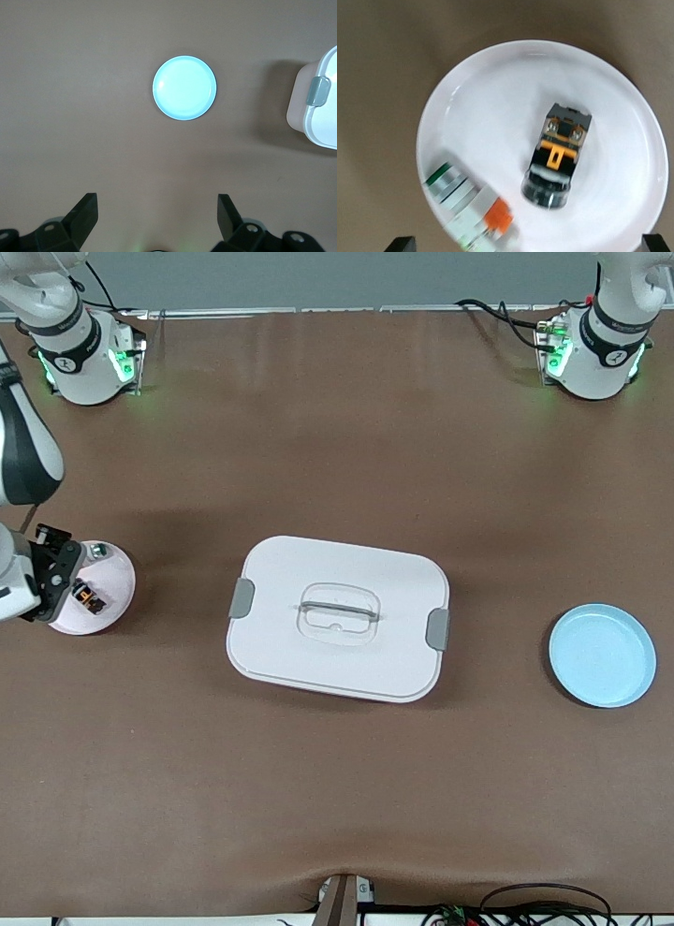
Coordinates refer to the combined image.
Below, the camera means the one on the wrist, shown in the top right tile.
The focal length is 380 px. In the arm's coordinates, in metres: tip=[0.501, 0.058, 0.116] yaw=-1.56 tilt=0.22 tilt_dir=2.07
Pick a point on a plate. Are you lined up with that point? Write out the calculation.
Plate: at (621, 160)
Where the gripper would land: (562, 167)
Offset right in the image ≈ 0.037 m
Offset up in the image ≈ -0.004 m
Image right, in the arm's axes = (cos(yaw), sin(yaw)) = (cos(-1.56), sin(-1.56)) = (0.011, -1.000)
Image up, in the arm's axes = (-sin(yaw), cos(yaw)) = (1.000, 0.011)
Move = offset right * image right + offset up * image up = 0.037 * (0.011, -1.000) + (-0.004) * (1.000, 0.011) = (-0.004, -0.037) m
Target = tip + move = (0.501, 0.058) + (-0.004, -0.037) = (0.497, 0.021) m
Length of the move = sqrt((-0.004)^2 + (-0.037)^2) = 0.037 m
Lined up (within 0.02 m)? 0.037 >= 0.02, so no
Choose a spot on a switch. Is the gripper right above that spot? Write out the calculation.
Switch: at (557, 156)
Where the gripper would land: (562, 167)
Offset right in the image ≈ -0.003 m
Offset up in the image ≈ 0.007 m
Image right, in the arm's axes = (cos(yaw), sin(yaw)) = (cos(-1.56), sin(-1.56)) = (0.011, -1.000)
Image up, in the arm's axes = (-sin(yaw), cos(yaw)) = (1.000, 0.011)
Move = offset right * image right + offset up * image up = -0.003 * (0.011, -1.000) + 0.007 * (1.000, 0.011) = (0.007, 0.003) m
Target = tip + move = (0.501, 0.058) + (0.007, 0.003) = (0.508, 0.061) m
Length of the move = sqrt(0.007^2 + 0.003^2) = 0.008 m
Lined up (within 0.02 m)? 0.008 < 0.02, so yes
